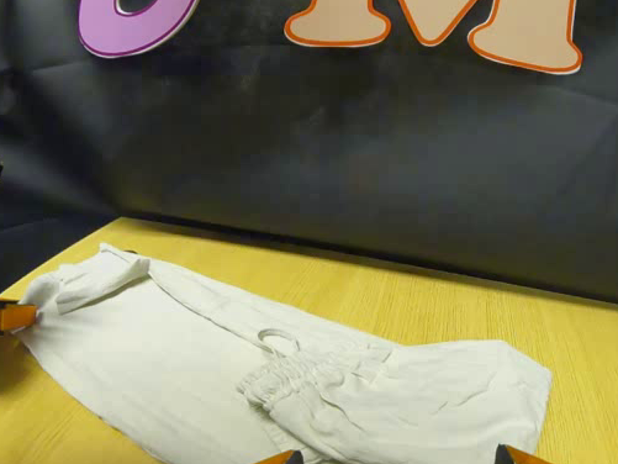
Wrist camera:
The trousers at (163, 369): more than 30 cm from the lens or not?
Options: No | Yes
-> Yes
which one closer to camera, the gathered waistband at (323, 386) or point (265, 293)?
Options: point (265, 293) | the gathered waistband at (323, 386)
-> the gathered waistband at (323, 386)
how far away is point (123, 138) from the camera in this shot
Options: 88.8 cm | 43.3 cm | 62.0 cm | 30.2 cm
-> 62.0 cm
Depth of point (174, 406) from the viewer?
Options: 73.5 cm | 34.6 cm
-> 34.6 cm
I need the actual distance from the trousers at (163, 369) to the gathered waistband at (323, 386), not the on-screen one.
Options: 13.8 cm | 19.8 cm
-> 19.8 cm
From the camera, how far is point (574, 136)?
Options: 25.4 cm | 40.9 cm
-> 40.9 cm
